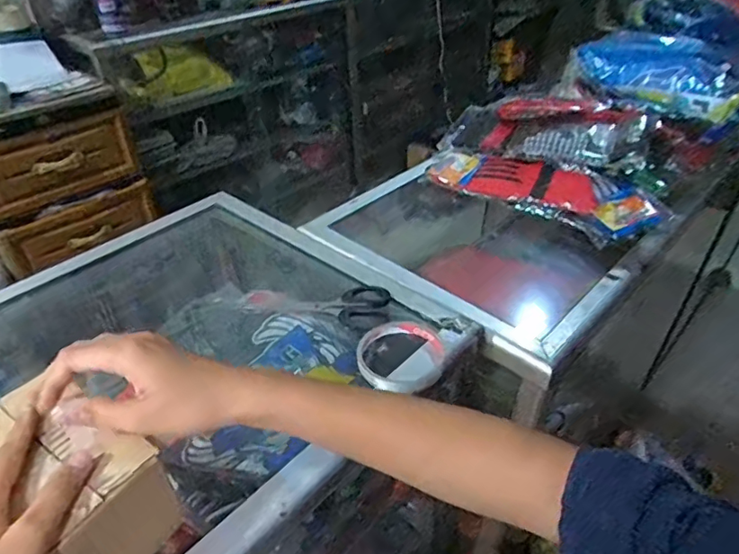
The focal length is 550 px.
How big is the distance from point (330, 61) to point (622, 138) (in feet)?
5.470

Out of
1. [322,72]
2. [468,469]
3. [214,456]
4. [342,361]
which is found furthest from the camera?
[322,72]

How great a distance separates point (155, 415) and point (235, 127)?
182.6 centimetres

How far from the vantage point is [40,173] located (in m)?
1.413

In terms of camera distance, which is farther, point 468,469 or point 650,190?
point 650,190

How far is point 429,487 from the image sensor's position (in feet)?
1.211

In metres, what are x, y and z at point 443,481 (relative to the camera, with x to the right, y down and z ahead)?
(0.049, 0.134, 0.363)

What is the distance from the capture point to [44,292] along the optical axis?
1.745m

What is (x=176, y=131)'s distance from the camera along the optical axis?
1881 mm

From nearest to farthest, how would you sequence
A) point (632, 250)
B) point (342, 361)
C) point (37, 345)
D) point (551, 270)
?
1. point (342, 361)
2. point (632, 250)
3. point (551, 270)
4. point (37, 345)

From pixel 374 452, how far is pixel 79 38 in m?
1.707

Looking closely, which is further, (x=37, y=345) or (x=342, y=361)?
(x=37, y=345)

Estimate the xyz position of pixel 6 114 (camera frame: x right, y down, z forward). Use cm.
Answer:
(-85.8, -38.4, 130.6)

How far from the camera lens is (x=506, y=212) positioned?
30.84 inches

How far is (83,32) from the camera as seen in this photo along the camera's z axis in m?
1.604

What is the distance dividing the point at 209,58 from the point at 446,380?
5.504ft

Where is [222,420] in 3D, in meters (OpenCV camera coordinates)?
(-0.093, 0.091, 0.350)

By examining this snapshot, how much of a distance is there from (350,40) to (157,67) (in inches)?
29.13

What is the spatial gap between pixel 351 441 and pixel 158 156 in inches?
71.40

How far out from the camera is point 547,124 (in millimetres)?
772

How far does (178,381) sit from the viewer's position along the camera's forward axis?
0.348 meters

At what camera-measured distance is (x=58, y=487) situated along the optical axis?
0.320 metres

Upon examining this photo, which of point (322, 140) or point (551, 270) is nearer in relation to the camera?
point (551, 270)
